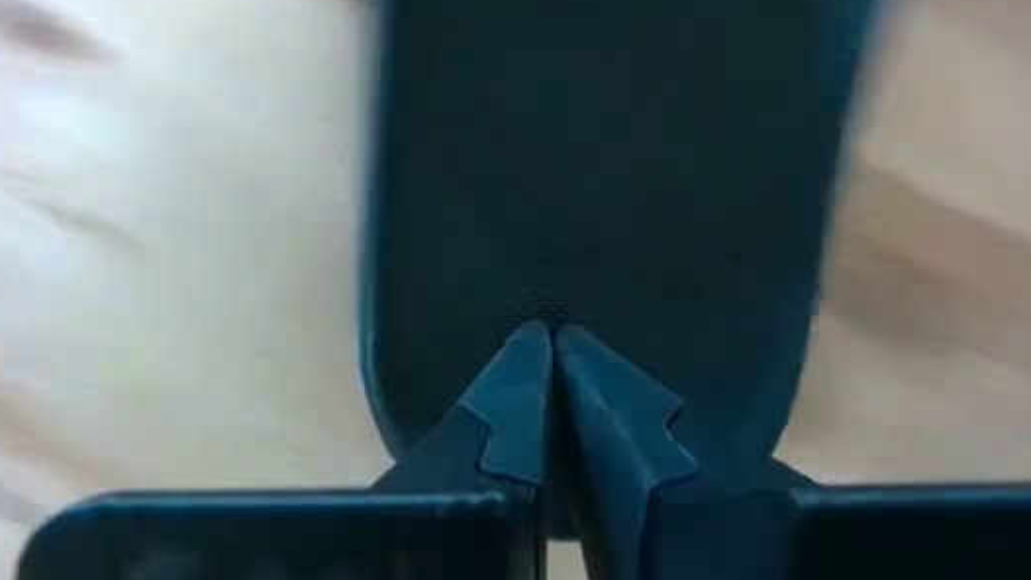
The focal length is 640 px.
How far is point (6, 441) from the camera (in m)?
0.115
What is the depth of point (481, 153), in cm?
11.2
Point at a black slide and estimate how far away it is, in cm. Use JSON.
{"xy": [626, 28], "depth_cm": 11.1}
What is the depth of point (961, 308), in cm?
11.0
